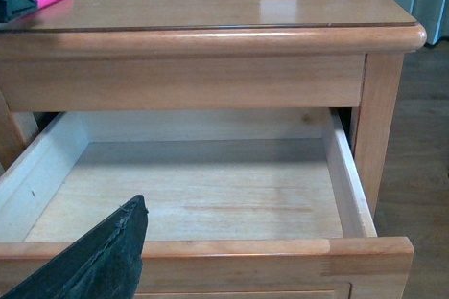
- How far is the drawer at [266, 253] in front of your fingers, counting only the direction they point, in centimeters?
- 9.5 cm from the fingertips.
